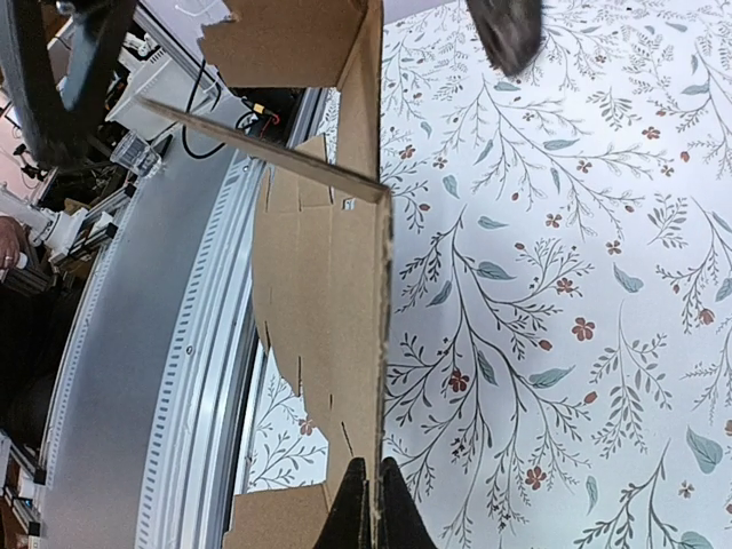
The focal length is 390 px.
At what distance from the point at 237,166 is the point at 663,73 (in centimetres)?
58.1

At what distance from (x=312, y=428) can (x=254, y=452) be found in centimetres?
6.8

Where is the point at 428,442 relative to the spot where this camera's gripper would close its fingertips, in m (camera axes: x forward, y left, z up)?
(0.162, -0.041, -0.067)

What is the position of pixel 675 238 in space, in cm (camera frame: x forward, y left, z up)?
(22.8, -22.9, 2.5)

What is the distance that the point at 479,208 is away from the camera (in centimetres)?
32.5

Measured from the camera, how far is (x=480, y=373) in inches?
10.30

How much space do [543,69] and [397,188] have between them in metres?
0.221

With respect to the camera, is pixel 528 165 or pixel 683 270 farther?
pixel 528 165

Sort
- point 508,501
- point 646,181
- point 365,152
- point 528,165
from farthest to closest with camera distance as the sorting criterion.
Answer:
point 528,165
point 646,181
point 508,501
point 365,152

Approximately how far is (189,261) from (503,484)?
1.548 feet

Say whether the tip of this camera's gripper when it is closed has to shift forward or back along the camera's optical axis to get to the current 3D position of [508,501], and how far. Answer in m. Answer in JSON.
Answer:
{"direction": "forward", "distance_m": 0.117}

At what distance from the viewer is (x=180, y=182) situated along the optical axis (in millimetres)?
657

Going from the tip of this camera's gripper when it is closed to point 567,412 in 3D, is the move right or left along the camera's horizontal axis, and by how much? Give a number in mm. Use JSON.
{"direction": "right", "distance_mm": 128}

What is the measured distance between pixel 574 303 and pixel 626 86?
0.246m

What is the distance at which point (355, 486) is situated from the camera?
75mm

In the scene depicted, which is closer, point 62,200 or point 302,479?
point 302,479

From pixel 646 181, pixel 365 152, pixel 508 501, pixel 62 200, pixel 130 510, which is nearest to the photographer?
pixel 365 152

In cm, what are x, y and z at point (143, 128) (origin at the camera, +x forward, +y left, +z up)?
(87.3, 59.6, 38.2)

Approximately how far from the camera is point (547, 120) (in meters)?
0.333

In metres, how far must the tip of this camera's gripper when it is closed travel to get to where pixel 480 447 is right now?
0.174

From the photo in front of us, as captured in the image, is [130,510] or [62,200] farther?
[62,200]

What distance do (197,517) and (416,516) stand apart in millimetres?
361

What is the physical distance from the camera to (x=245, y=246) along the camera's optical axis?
0.461 m

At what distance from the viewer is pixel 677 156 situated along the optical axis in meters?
0.250

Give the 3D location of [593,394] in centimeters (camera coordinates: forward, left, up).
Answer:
(21.7, -14.6, -7.9)

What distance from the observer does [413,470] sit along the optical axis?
249 millimetres

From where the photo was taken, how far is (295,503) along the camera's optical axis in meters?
0.199
